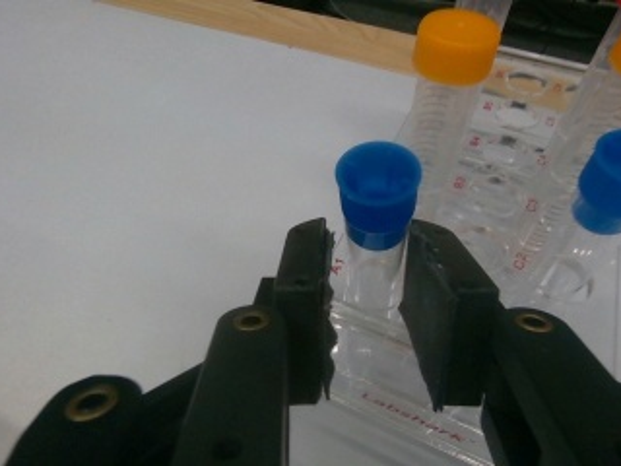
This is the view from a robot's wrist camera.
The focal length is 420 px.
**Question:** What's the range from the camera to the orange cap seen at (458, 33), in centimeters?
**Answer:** around 10.4 centimeters

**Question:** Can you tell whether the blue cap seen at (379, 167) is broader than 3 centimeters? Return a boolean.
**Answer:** false

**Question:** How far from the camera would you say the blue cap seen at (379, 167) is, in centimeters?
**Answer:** around 7.0 centimeters

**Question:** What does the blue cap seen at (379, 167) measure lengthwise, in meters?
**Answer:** around 0.020 meters

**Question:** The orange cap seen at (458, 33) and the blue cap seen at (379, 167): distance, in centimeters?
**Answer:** around 5.6 centimeters

